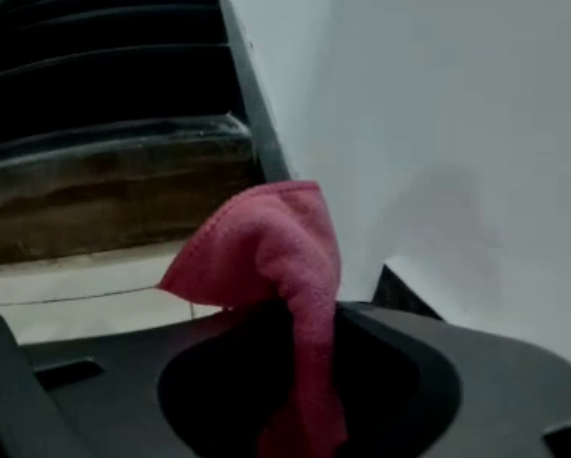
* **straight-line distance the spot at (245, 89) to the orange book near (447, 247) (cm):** orange book not visible
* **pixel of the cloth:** (276, 251)
